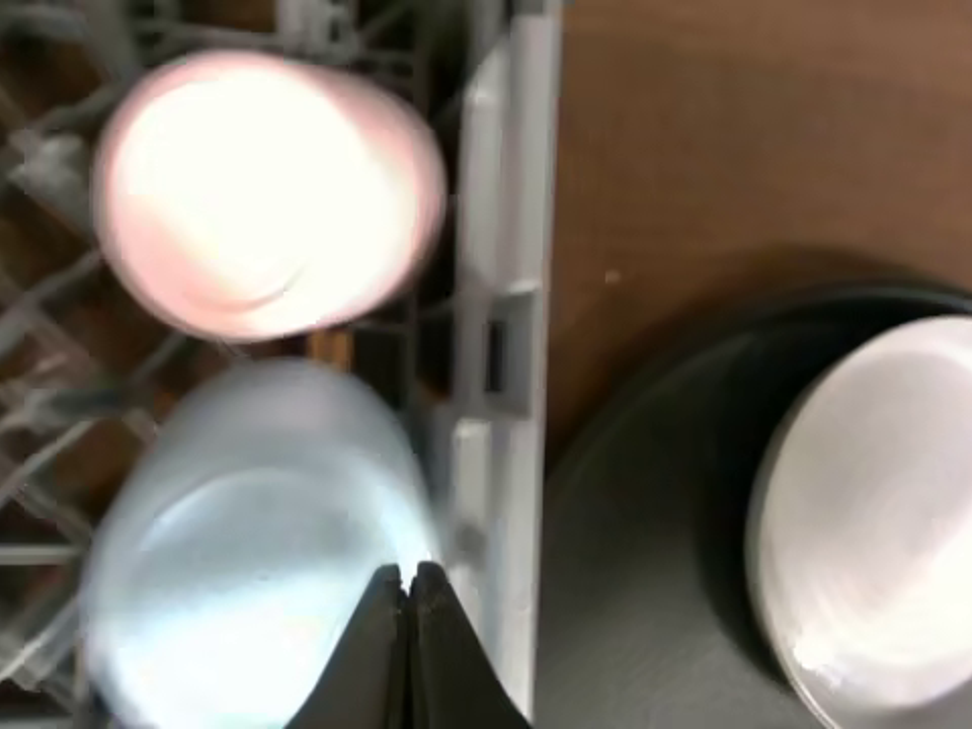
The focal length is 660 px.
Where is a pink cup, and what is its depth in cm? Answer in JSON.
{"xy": [268, 193], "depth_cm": 12.9}
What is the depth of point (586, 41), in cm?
26.7
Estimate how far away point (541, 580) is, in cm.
25.6
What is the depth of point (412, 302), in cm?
23.3
